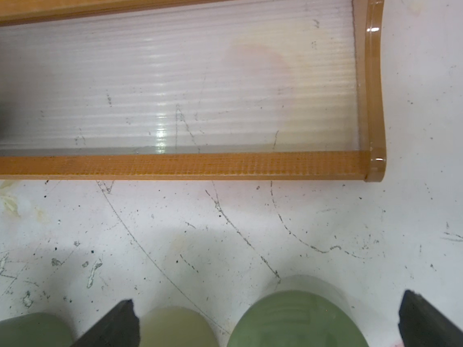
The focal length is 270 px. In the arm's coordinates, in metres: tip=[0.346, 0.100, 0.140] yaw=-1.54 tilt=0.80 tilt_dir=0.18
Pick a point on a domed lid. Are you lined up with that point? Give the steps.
Domed lid: pixel (293, 329)
Spot straight below the gripper: (292, 281)
Gap right in the picture ≈ 0.005 m
Gap up in the picture ≈ -0.015 m
Picture right, in the arm's axes = (cos(yaw), sin(yaw)) = (cos(-1.54), sin(-1.54)) = (0.031, -1.000)
Picture up, in the arm's axes = (-sin(yaw), cos(yaw)) = (1.000, 0.031)
Move = gap right · picture right + gap up · picture up = 0.005 · (0.031, -1.000) + (-0.015) · (1.000, 0.031) = (-0.015, -0.005) m
Goal = tip + move = (0.346, 0.100) + (-0.015, -0.005) = (0.331, 0.095) m
Distance to move = √((-0.015)² + (-0.005)²) = 0.016 m
Lined up (within 0.02 m)? 0.016 < 0.02, so yes
